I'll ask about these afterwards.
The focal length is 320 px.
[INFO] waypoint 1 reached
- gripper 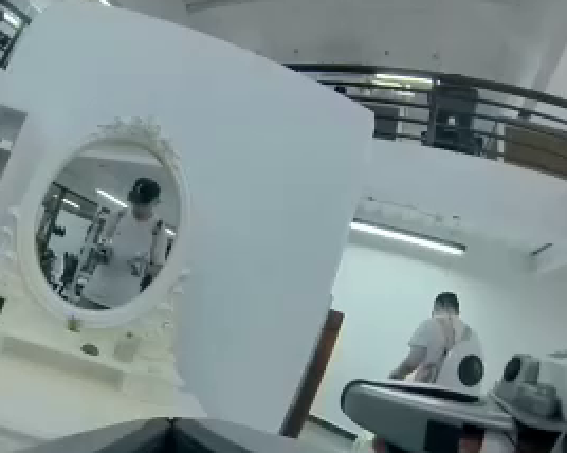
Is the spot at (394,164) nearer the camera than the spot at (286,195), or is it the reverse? the spot at (286,195)
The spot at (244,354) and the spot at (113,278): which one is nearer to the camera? the spot at (113,278)
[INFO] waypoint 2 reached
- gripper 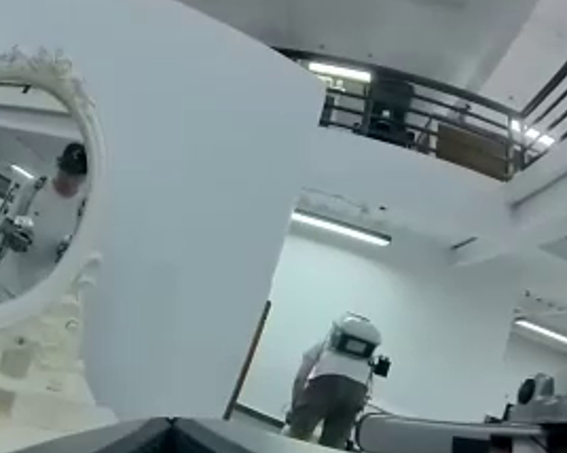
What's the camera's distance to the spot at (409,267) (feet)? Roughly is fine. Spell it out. fourteen feet
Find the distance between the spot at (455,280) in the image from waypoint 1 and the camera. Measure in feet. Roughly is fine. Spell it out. thirteen feet
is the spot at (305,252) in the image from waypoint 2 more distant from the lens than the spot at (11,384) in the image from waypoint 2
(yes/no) yes
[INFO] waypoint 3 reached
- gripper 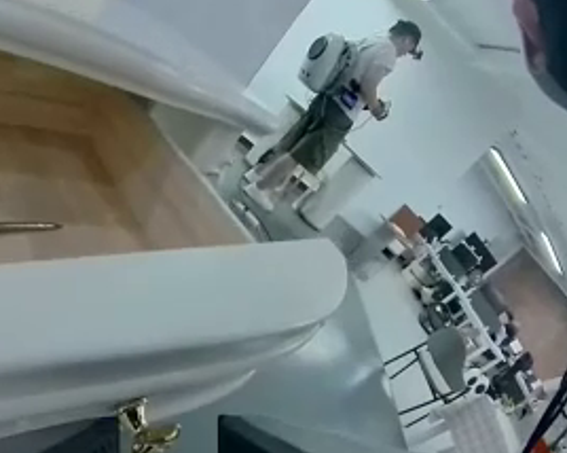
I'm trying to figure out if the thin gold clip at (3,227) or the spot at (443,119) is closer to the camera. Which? the thin gold clip at (3,227)
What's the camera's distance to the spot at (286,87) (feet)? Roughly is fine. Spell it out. eleven feet
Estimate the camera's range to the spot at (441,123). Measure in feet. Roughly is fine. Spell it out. thirteen feet
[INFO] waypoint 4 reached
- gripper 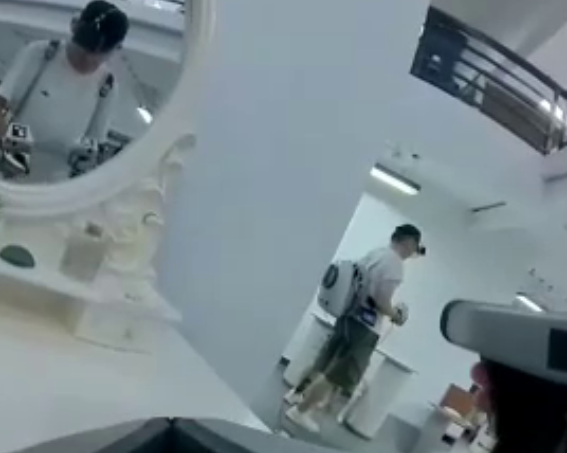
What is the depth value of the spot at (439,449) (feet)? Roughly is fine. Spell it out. ten feet
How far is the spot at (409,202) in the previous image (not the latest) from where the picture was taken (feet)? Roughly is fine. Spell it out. fifteen feet
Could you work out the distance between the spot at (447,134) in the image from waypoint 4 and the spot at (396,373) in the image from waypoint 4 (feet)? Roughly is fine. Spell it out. seven feet
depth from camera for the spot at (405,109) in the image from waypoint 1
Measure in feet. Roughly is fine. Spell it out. eleven feet
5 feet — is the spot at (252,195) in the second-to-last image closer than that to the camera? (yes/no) no
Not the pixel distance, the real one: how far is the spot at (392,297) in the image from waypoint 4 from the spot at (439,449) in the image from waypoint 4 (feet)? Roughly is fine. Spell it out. eight feet
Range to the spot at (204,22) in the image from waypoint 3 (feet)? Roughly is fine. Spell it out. two feet
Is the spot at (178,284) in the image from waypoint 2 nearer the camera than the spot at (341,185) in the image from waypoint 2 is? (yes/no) yes
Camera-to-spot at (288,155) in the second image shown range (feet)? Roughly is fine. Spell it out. four feet
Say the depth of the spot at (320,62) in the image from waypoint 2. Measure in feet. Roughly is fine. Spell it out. eleven feet
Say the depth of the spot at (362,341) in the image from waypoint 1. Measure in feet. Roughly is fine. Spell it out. twelve feet
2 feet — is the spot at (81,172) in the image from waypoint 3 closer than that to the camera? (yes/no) yes
